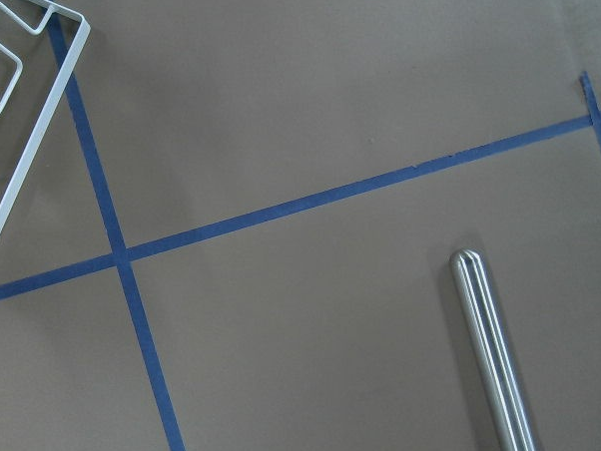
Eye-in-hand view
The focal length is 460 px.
Pixel (161,448) lies at roughly 332 mm from the camera.
Between pixel (206,319) and pixel (119,315), the distance is 62 mm.
As far as I can tell, pixel (151,312) is 339 mm from the camera.
The scene depth at pixel (230,374) is 342 mm.
The range from the camera to pixel (76,162) is 341 mm.
Pixel (188,236) sits 347 mm from the camera.
The estimated depth of pixel (206,319) from the camera is 344 mm.
